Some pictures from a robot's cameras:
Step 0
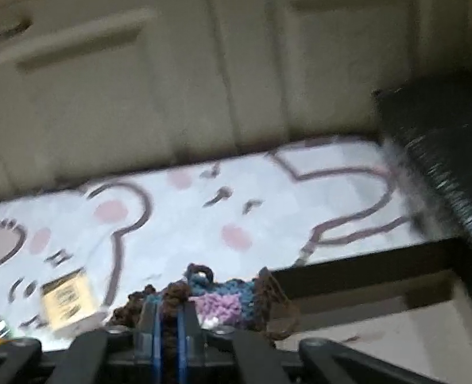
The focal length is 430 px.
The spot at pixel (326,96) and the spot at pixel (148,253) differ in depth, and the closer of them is the spot at pixel (148,253).
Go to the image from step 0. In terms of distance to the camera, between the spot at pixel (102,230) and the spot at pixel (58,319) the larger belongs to the spot at pixel (102,230).
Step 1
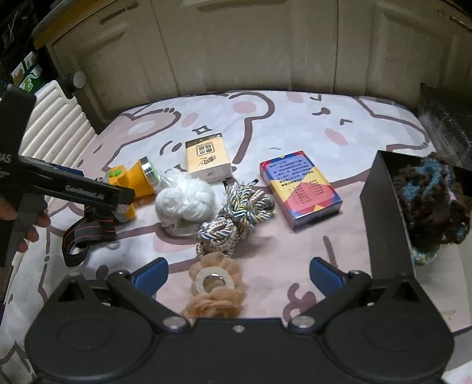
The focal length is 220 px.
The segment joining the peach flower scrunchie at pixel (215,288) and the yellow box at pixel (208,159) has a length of 0.159 m.
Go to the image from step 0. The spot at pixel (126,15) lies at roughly 0.462 m from the camera.
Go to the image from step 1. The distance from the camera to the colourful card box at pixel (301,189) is 0.226 m.
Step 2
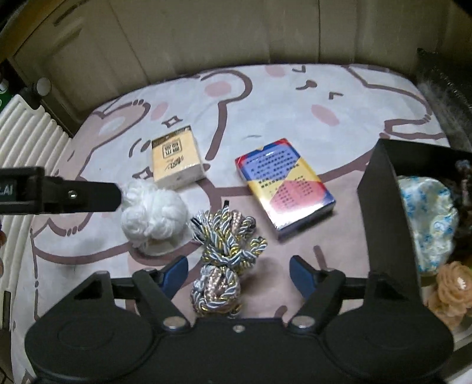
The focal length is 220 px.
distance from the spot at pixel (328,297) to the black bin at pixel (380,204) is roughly 0.111 m
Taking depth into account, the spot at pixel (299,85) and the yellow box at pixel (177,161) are 0.222 m apart.
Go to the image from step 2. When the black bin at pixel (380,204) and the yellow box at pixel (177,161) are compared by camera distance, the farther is the yellow box.
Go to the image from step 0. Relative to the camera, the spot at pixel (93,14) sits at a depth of 0.455 m.
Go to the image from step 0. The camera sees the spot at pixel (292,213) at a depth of 0.502 m.
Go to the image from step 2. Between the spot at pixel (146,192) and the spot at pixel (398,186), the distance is 0.199 m.
